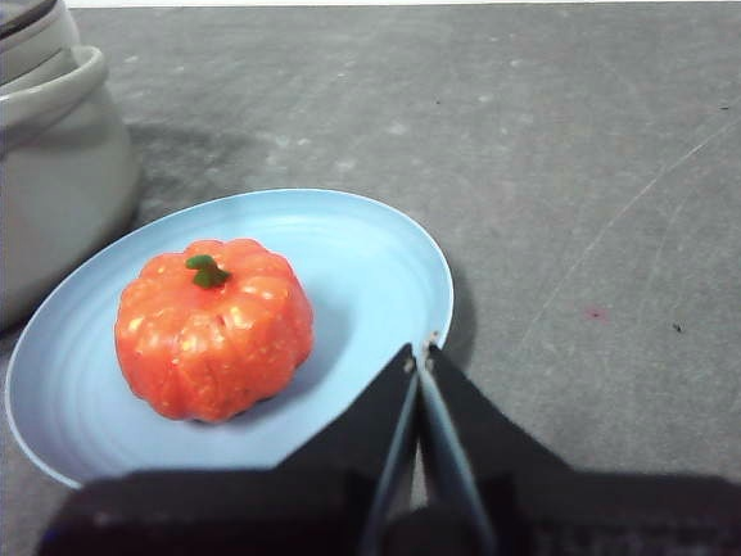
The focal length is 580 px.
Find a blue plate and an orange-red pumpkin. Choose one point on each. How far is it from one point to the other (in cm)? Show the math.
Blue plate: pixel (373, 261), depth ≈ 32.0 cm
Orange-red pumpkin: pixel (213, 326), depth ≈ 22.0 cm
Gap across the image ≈ 5.7 cm
Depth gap = 32.0 − 22.0 = 10.0 cm
Total distance = √(gap across the image² + depth gap²) = √(5.7² + 10.0²) = 11.5 cm
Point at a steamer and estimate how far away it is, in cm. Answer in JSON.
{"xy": [49, 171], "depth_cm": 27.8}
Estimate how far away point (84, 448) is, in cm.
23.8
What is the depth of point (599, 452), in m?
0.228
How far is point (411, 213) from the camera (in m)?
0.365
